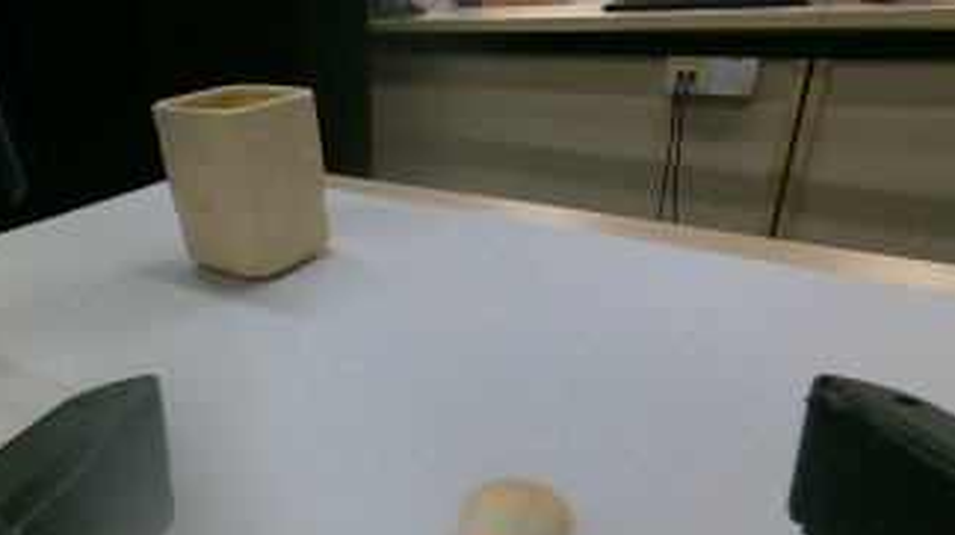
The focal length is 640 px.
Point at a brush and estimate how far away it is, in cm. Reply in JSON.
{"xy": [515, 515], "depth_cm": 20.3}
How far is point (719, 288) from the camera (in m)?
0.38
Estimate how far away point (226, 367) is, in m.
0.33
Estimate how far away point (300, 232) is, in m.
0.43
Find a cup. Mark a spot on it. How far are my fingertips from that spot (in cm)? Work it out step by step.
Where the fingertips would meet: pixel (472, 391), depth ≈ 11.2 cm
Cup: pixel (238, 131), depth ≈ 36.9 cm
Ahead = object depth - fingertip depth = 36.9 - 11.2 = 25.7 cm
Right of the fingertips ≈ -11.4 cm
Down from the fingertips ≈ -13.5 cm
Straight-line distance = sqrt(ahead^2 + right^2 + down^2) = sqrt(25.7^2 + (-11.4)^2 + (-13.5)^2) = 31.2 cm
